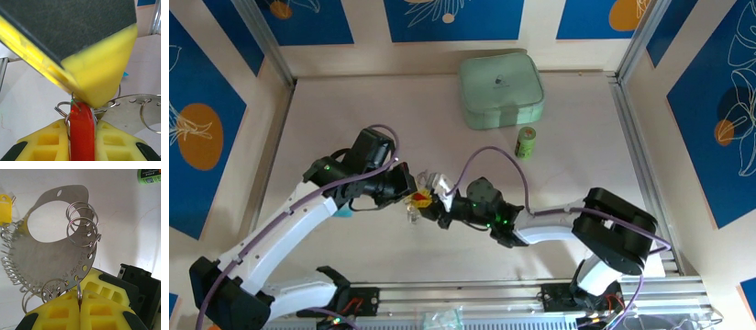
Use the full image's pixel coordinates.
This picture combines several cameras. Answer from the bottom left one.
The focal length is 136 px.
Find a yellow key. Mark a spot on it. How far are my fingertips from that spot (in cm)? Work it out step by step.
Where the fingertips would meet: pixel (80, 297), depth ≈ 9.4 cm
Yellow key: pixel (3, 209), depth ≈ 20.6 cm
Ahead = object depth − fingertip depth = 20.6 − 9.4 = 11.2 cm
Right of the fingertips ≈ -11.7 cm
Down from the fingertips ≈ -9.3 cm
Distance = √(ahead² + right² + down²) = √(11.2² + (-11.7)² + (-9.3)²) = 18.7 cm
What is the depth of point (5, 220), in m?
0.211
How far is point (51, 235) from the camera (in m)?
0.267
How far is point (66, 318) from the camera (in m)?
0.060
